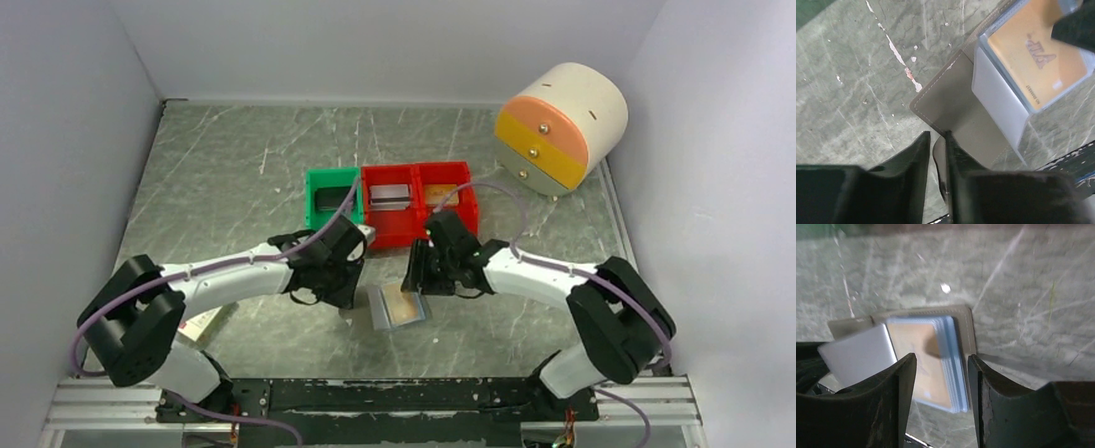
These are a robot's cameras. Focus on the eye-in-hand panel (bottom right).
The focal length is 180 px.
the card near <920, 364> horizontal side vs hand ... Left.
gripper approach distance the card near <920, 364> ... 0.8 cm.
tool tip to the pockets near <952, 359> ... 1.1 cm.
